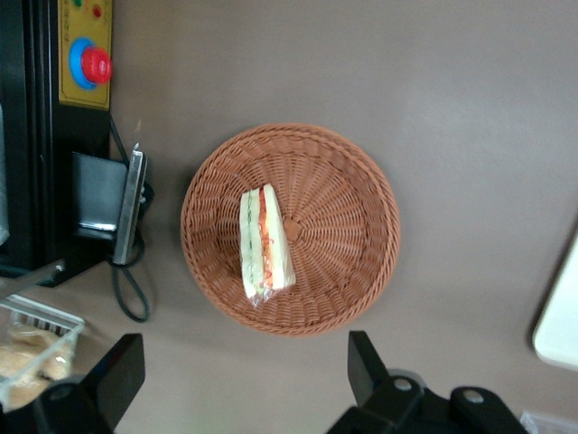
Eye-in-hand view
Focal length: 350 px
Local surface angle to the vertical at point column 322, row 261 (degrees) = 86°
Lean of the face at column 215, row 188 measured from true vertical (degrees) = 30°
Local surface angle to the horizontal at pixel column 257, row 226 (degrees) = 41°
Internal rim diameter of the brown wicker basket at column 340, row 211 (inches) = 10.8 in
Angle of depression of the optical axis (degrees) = 77°
